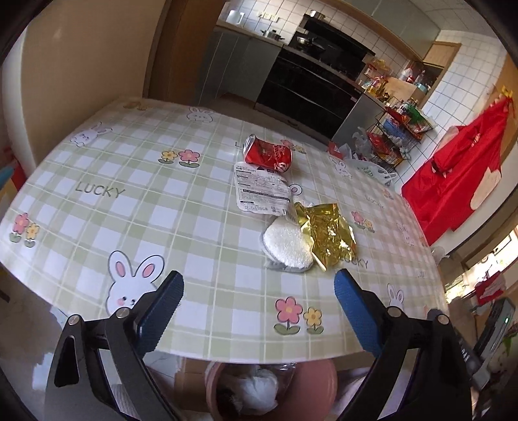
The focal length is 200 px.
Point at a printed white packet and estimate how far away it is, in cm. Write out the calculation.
Position in the image: (260, 191)
Edges: (234, 184), (291, 196)
Size in the image = √((291 - 234)² + (196 - 184)²) = 58 px
Physical size ≈ 10.4 cm
Distance = focal length · physical size / size in the image = 200 · 10.4 / 58 = 35.9 cm
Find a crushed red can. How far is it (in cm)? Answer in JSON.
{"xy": [268, 155], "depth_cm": 38.6}
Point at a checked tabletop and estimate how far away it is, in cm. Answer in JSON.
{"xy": [96, 226], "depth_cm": 20.6}
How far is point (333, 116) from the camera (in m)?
1.82
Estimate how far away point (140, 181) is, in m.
0.28
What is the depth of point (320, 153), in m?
0.61
